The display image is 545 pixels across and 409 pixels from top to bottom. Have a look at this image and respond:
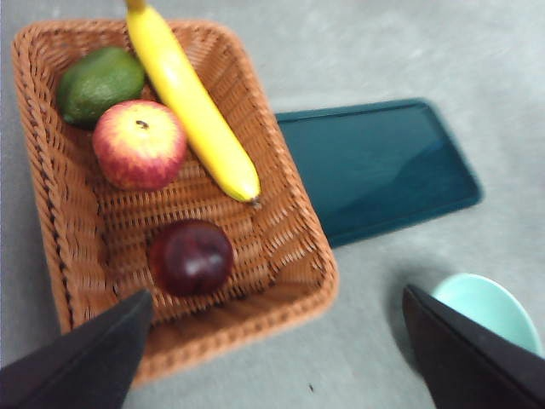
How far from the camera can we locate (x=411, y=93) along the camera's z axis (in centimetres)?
54.1

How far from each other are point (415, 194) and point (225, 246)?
26.6 cm

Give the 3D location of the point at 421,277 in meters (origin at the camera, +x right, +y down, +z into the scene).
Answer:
(0.153, 0.078, 0.416)

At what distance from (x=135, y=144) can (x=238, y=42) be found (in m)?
0.166

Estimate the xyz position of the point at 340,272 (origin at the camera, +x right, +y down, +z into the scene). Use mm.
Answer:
(61, 67, 386)

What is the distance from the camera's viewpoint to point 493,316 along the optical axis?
1.268 ft

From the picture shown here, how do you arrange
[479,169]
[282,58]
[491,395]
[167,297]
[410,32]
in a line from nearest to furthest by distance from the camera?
[491,395], [167,297], [282,58], [479,169], [410,32]

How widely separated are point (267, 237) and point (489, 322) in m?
0.242

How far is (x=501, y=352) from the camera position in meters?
0.081

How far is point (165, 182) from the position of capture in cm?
31.7

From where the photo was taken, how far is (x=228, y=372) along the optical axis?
0.314 m

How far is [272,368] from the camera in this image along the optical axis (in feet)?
1.071

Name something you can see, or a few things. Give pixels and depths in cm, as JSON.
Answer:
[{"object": "red-orange apple", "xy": [138, 143], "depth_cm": 28.6}, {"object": "yellow banana", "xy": [192, 102], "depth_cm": 34.2}, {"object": "wicker basket", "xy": [300, 223], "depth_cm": 32.8}, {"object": "plum", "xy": [189, 256], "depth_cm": 27.2}, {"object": "green avocado", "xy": [100, 83], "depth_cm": 31.3}]

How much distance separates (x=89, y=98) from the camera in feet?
1.017

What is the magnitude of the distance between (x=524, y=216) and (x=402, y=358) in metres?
0.281

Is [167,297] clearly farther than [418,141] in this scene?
No

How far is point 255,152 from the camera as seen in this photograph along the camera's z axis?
1.195 ft

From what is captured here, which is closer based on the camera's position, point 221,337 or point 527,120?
point 221,337
